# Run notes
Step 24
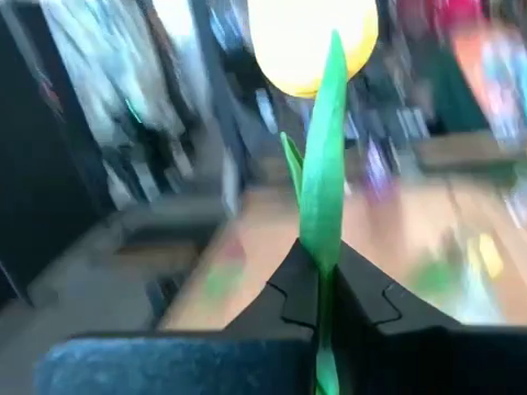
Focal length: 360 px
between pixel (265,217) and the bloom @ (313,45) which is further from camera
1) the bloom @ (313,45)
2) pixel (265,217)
2
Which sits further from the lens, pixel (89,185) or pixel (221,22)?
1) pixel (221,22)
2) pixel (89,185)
2
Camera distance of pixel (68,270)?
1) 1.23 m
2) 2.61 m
2
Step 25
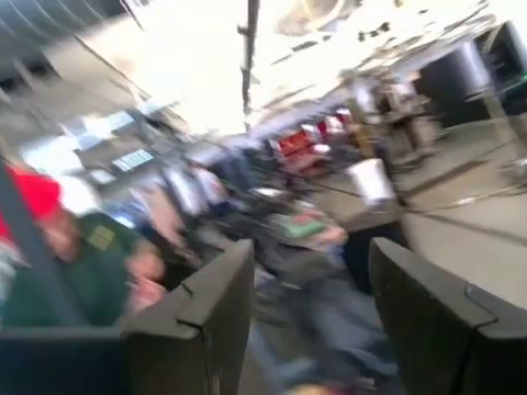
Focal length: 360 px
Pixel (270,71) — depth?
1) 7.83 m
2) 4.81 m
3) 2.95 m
2
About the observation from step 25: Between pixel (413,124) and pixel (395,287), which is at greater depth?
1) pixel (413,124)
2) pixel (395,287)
1
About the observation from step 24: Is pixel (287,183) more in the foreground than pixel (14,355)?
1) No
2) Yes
2
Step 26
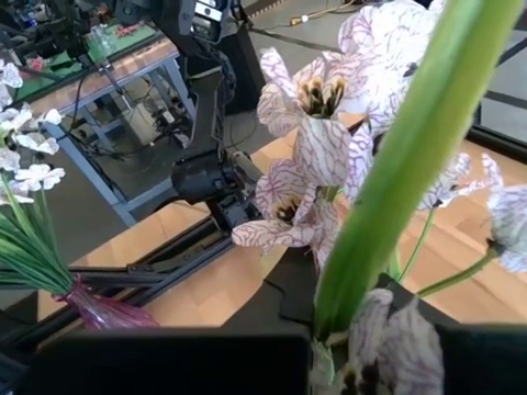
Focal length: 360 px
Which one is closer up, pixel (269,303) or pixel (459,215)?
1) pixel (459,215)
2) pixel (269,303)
2
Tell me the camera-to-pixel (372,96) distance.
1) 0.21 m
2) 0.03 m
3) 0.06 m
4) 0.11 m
4
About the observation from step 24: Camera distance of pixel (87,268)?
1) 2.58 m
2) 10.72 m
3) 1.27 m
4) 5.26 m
1
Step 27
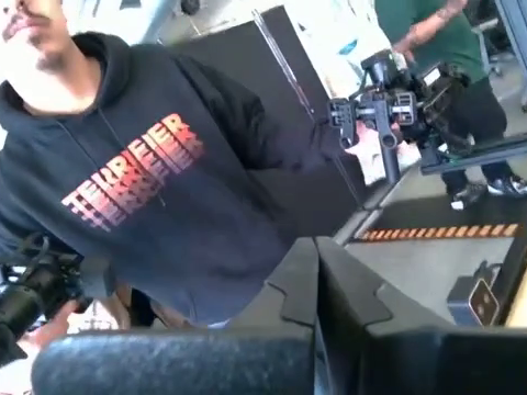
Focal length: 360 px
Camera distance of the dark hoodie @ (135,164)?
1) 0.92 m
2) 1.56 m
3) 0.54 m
3
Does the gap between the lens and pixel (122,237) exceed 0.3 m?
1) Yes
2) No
1
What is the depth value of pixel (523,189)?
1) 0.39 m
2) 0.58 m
2
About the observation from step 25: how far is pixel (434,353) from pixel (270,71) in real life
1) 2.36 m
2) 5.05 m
2
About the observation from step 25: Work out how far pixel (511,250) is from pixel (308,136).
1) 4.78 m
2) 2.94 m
2
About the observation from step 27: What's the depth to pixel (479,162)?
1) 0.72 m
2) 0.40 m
1
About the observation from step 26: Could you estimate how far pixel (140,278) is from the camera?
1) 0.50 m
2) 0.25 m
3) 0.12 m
1
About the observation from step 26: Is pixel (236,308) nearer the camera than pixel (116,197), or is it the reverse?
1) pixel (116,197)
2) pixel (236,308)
2
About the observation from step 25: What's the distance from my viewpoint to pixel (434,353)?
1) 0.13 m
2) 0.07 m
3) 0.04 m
2
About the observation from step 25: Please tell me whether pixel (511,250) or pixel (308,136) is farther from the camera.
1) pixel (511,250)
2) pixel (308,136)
2
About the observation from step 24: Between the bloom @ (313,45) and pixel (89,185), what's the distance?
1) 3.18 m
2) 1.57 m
1
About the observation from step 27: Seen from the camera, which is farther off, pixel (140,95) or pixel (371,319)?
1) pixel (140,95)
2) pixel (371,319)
1
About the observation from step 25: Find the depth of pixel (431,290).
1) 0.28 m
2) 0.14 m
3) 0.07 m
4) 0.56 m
3
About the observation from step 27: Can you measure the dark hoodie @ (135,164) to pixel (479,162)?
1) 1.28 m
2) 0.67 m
2
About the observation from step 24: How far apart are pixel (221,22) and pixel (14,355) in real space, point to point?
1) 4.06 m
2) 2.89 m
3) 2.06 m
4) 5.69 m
3
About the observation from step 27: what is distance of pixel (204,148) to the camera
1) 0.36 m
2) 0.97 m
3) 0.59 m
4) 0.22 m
3
